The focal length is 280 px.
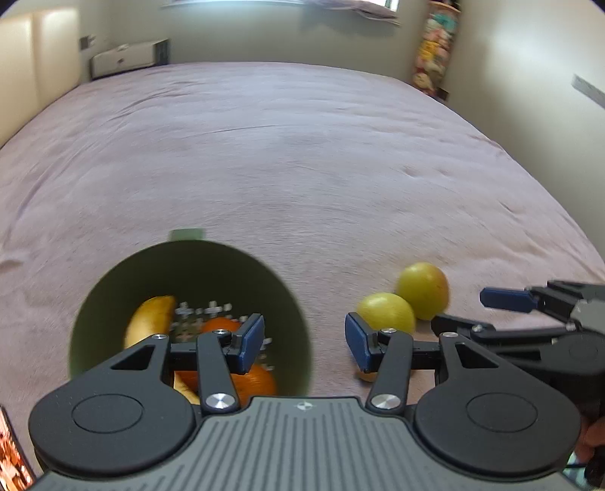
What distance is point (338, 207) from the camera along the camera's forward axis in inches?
16.73

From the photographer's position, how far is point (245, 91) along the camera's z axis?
0.817 metres

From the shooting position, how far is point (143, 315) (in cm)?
20.8

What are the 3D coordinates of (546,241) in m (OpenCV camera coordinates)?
(0.555, -0.027, 0.470)

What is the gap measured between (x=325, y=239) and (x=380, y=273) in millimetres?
86

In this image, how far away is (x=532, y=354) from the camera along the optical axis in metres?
0.099

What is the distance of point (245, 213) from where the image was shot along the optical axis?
0.393m

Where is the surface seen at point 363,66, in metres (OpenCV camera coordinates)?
(0.500, -1.579, 1.978)

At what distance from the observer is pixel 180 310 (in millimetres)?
274

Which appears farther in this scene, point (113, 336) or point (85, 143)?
point (85, 143)

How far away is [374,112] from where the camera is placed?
2.632 feet

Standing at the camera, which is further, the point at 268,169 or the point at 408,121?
the point at 408,121

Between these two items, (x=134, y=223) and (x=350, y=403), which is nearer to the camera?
(x=350, y=403)

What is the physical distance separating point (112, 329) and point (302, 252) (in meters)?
0.238

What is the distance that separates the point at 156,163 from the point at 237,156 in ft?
0.517

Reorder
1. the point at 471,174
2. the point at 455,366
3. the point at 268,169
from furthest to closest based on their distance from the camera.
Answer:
the point at 471,174 → the point at 268,169 → the point at 455,366

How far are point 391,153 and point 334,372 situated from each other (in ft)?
1.675

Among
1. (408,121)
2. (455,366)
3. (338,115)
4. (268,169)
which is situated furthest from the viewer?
(408,121)

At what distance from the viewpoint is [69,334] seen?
0.735 ft

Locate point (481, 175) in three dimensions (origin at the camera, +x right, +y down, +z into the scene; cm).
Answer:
(47.1, -20.7, 62.4)

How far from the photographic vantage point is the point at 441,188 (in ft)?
1.700

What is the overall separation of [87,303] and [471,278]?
46.1 cm

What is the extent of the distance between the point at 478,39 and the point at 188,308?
258.9 cm
